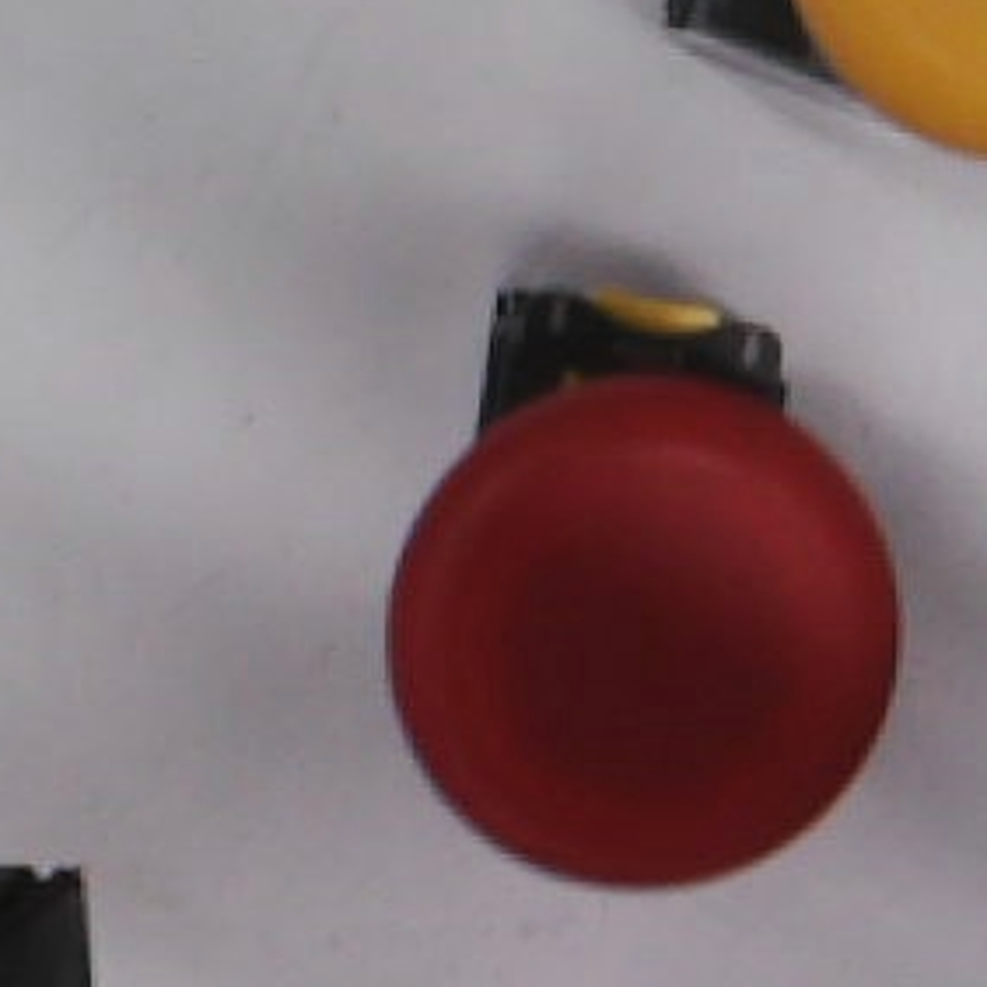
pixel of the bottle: Can't see any bottle.
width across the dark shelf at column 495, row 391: No dark shelf in this image.
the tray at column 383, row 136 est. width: Not in view.
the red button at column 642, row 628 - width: 4 cm.
